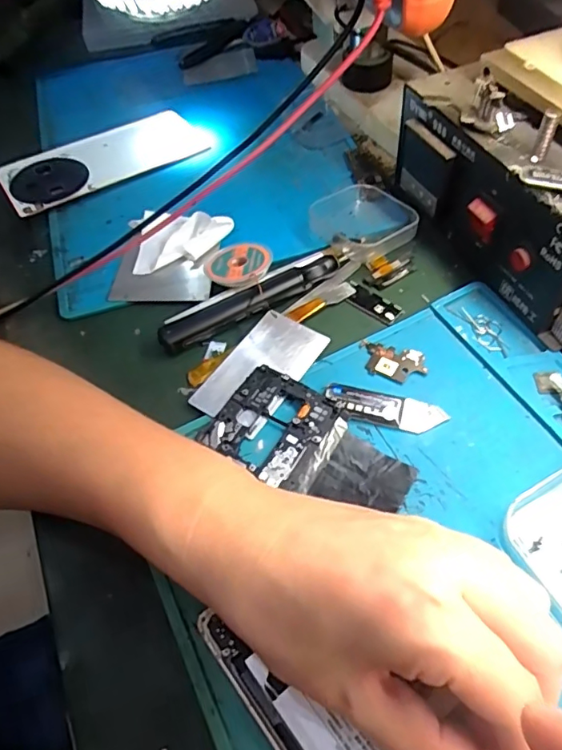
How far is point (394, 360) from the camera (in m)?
0.301
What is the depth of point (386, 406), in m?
0.281
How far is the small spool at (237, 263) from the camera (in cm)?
34.2
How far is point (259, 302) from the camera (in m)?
0.321
